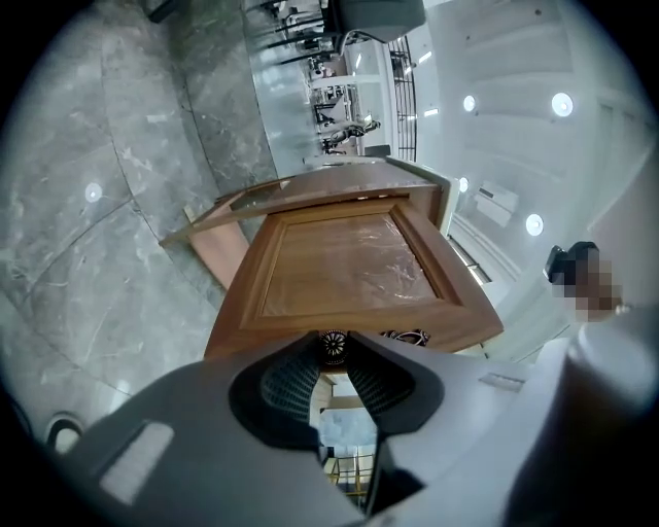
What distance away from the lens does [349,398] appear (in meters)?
1.939

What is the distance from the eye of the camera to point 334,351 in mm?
83

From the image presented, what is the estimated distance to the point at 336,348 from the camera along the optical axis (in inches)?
3.27
